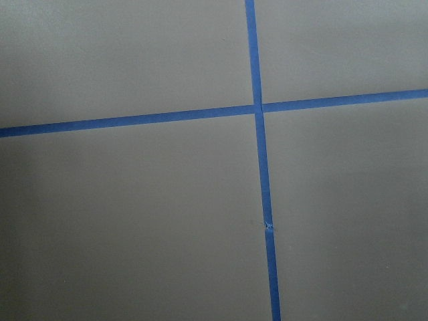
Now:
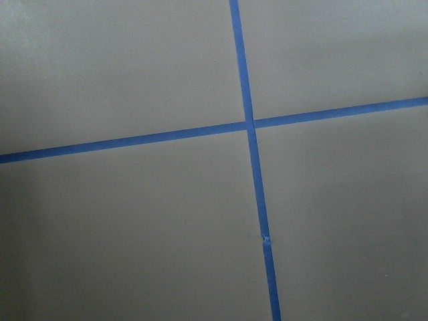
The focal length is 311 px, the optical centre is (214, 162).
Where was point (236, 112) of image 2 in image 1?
[244, 94]
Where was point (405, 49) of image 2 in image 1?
[422, 36]
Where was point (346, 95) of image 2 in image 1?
[358, 82]
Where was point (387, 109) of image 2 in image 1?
[400, 98]
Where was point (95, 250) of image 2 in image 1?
[94, 231]
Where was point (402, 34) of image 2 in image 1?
[421, 21]
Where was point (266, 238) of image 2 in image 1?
[269, 225]
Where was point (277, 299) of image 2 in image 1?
[276, 286]
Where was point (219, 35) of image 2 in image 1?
[230, 12]
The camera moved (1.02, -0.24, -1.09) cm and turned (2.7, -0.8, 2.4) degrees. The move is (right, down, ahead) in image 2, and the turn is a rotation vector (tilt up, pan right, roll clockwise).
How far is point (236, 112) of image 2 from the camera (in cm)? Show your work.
In image 1: (244, 94)
Lens distortion: small
Without the rotation = (244, 94) rotated by (-2.7, 0.8, -2.4) degrees = (246, 108)
Parallax in x = 246 - 236 = 10 px
Pixels from centre = 246 - 214 = 32 px
Depth = (focal length × move right - pixels from centre × move ahead) / parallax = (311 × 1.02 - 32 × (-1.09)) / 10 = (317.22 - (-34.88)) / 10 = 352.1 / 10 = 35.2 cm
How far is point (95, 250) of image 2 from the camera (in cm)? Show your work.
In image 1: (94, 231)
Lens distortion: small
Without the rotation = (94, 231) rotated by (-2.7, 0.8, -2.4) degrees = (101, 251)
Parallax in x = 101 - 95 = 6 px, too small to triangulate
Depth ≈ 36.0 cm
